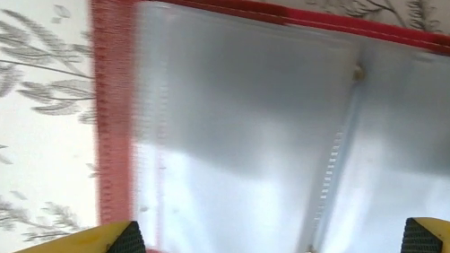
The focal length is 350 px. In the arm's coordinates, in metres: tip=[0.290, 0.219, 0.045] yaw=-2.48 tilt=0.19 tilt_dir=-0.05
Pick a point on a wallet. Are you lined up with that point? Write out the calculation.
Wallet: at (273, 137)
Where the gripper would land: (283, 186)
Error right in the picture ≈ -0.003 m
Error up in the picture ≈ 0.017 m
Picture right, in the arm's axes = (cos(yaw), sin(yaw)) = (cos(-2.48), sin(-2.48)) = (-0.789, -0.614)
Picture up, in the arm's axes = (-sin(yaw), cos(yaw)) = (0.614, -0.789)
Move = error right * picture right + error up * picture up = -0.003 * (-0.789, -0.614) + 0.017 * (0.614, -0.789) = (0.013, -0.012) m
Goal = tip + move = (0.290, 0.219) + (0.013, -0.012) = (0.303, 0.207) m
Distance to move = sqrt(0.013^2 + (-0.012)^2) = 0.018 m
Lined up (within 0.02 m)? 0.018 < 0.02, so yes
